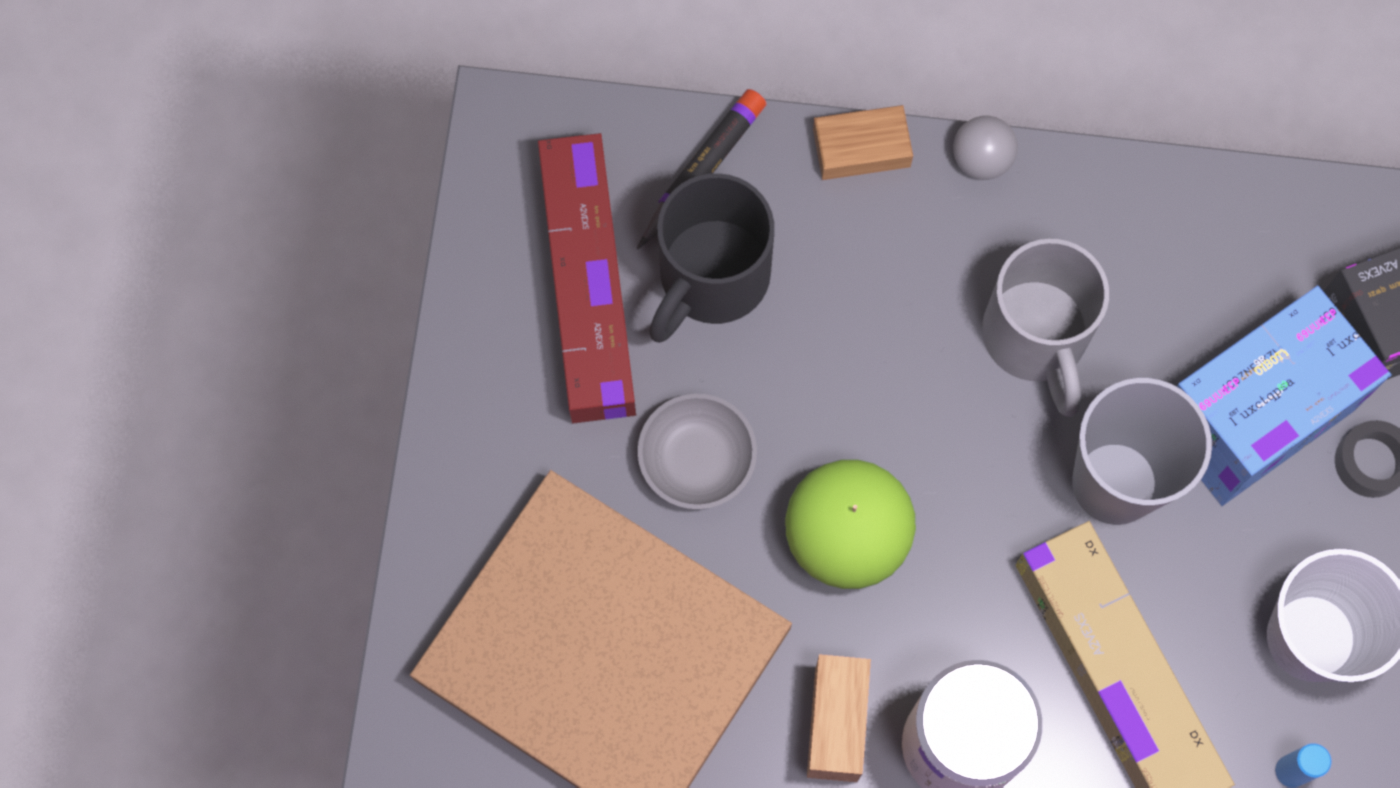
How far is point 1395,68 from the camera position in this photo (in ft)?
7.533

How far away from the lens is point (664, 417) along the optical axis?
58.33 inches

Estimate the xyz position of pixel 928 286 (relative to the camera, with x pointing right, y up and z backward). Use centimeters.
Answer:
(15.2, 7.2, -152.0)

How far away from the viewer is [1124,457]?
1484 mm

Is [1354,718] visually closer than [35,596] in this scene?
Yes

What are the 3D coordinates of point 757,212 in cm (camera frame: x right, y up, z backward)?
(3.7, 11.7, -147.6)

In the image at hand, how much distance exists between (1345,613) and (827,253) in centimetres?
40.8

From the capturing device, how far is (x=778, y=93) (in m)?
2.290

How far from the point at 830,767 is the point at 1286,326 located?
0.395 metres

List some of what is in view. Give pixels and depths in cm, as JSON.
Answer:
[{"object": "block", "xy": [862, 142], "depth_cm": 152.4}, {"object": "cup", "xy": [1337, 618], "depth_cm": 145.4}]

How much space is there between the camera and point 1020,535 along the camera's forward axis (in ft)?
4.835

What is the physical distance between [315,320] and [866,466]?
94.3 cm

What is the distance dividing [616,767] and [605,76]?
1044 mm

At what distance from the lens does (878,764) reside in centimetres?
143.4

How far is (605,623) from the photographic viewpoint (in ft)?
4.708

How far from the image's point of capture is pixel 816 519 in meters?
1.405

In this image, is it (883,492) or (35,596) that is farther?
(35,596)

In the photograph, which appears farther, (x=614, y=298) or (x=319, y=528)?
(x=319, y=528)
